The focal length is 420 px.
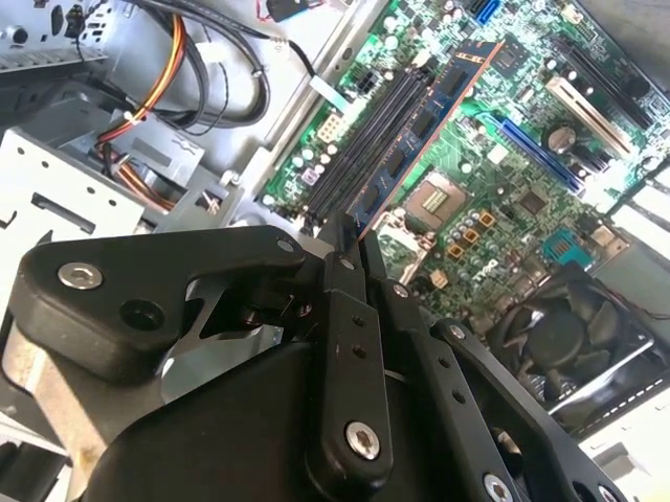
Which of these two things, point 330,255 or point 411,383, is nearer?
point 411,383

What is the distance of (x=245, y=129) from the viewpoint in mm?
325

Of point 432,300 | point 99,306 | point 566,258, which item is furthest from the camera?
point 432,300

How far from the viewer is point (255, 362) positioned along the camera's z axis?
0.077m

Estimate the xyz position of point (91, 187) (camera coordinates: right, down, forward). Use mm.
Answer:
(-107, -28, 182)

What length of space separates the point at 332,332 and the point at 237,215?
0.286 m

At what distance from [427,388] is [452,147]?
0.884ft

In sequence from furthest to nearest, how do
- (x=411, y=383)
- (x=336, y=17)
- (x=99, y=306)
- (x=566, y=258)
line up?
1. (x=566, y=258)
2. (x=336, y=17)
3. (x=411, y=383)
4. (x=99, y=306)

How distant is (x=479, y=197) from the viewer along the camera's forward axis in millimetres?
337

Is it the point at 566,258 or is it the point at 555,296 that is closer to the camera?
the point at 555,296

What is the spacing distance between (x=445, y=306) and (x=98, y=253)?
35.2 cm

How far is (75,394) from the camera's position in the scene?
2.42 inches

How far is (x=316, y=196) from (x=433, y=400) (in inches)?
10.41

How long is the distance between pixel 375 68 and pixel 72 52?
19.5 cm

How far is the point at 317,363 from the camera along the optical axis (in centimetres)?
7.9

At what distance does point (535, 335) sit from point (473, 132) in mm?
158

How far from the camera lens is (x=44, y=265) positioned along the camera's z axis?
6.7 centimetres

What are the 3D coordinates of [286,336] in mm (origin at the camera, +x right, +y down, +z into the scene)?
(-13, 23, 108)

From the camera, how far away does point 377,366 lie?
0.262 feet

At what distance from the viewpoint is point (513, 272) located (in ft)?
1.220

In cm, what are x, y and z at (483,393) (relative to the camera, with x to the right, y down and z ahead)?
(3.6, 3.5, 10.0)

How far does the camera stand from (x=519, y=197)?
33.7 cm

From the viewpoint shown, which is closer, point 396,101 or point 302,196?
point 396,101
